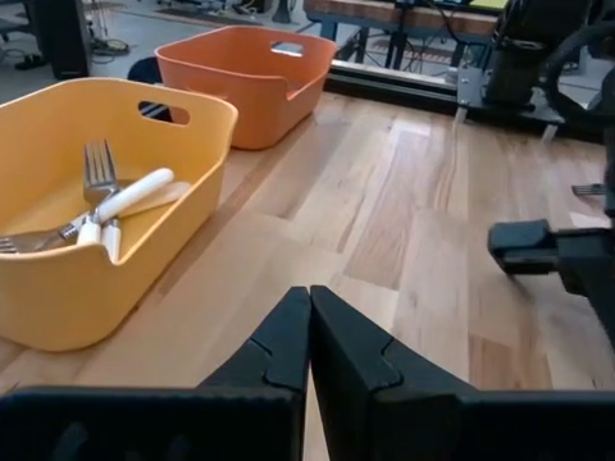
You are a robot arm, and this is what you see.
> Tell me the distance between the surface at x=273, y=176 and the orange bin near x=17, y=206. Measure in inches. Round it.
Approximately 8 inches.
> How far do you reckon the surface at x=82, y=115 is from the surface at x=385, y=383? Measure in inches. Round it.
Approximately 13 inches.
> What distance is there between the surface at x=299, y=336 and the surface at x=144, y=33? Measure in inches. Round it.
Approximately 175 inches.
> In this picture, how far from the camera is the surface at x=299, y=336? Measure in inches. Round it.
Approximately 3 inches.
